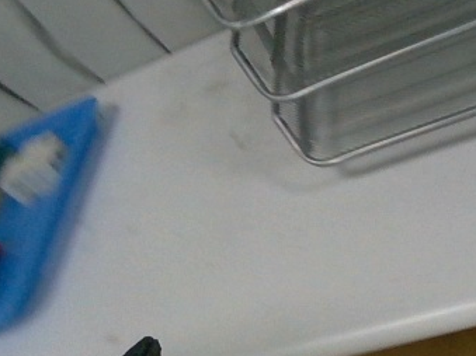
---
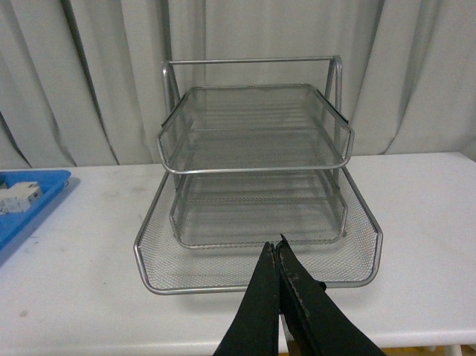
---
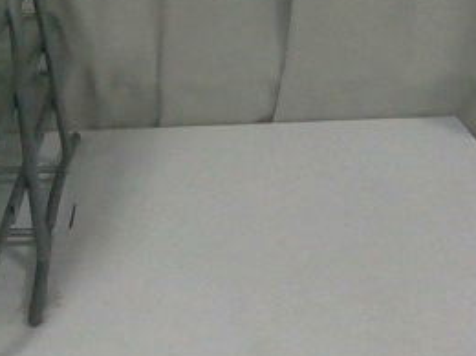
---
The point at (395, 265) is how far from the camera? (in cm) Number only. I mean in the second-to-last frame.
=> 44.3
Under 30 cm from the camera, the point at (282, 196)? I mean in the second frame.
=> Nope.
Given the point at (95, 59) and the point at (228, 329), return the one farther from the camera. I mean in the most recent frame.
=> point at (95, 59)
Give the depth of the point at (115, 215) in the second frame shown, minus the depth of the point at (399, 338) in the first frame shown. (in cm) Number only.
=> 23.3
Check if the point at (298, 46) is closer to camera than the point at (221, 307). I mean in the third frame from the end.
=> Nope.
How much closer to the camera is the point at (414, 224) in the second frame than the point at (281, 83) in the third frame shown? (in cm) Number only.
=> 21.8
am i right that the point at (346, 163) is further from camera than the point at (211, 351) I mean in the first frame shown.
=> Yep.
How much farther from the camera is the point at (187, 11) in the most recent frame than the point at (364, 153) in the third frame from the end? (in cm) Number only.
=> 22.6
